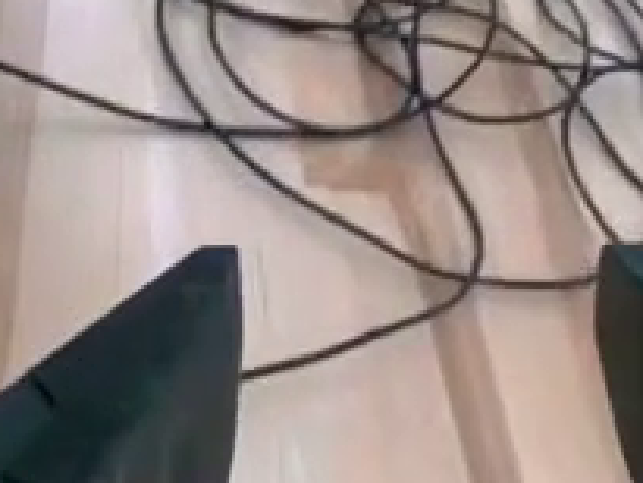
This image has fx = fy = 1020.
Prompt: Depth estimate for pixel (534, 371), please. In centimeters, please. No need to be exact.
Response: 27 centimeters, roughly.

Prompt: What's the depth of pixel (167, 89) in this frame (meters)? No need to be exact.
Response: I'd estimate 0.29 meters.

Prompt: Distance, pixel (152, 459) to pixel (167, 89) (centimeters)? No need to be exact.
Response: Around 22 centimeters, point to point.

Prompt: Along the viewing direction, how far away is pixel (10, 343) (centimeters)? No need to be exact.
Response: Estimated at 23 centimeters.

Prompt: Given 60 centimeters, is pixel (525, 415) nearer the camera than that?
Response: Yes

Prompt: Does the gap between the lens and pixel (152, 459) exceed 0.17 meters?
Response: No

